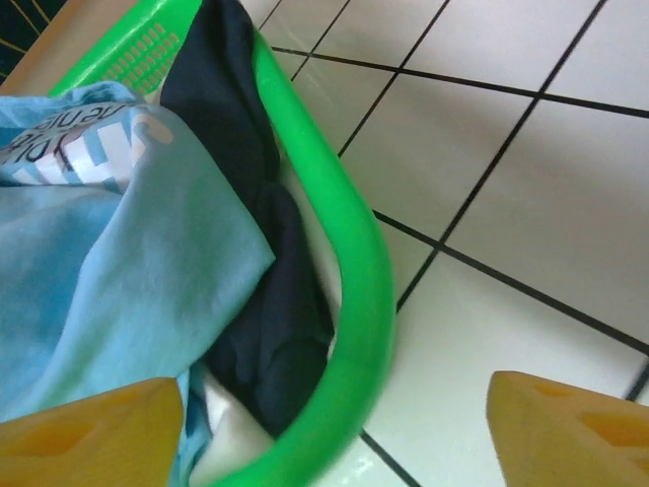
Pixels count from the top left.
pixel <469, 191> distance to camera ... 21.6 cm
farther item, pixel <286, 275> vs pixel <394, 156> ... pixel <394, 156>
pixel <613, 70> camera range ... 20.1 cm
